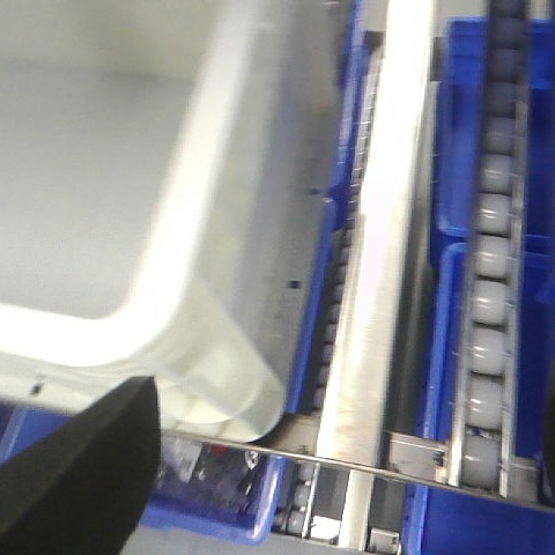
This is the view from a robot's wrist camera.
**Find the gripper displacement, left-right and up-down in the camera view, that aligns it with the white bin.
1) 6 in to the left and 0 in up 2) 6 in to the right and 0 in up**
1) 6 in to the left and 0 in up

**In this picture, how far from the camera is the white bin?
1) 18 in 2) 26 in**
1) 18 in

